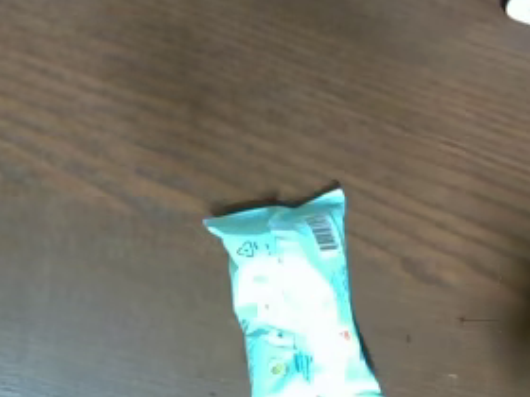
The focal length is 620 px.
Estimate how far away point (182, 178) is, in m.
0.360
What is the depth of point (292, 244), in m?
0.335
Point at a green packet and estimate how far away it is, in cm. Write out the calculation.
Pixel: (284, 242)
Opposite edges: (240, 325), (349, 299)
Size in pixels = sqrt((349 - 240)**2 + (325 - 299)**2) = 112 px
Physical size ~ 6.1 cm
Distance = focal length * physical size / size in pixels = 620 * 6.1 / 112 = 33.8 cm
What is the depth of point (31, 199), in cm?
34.5
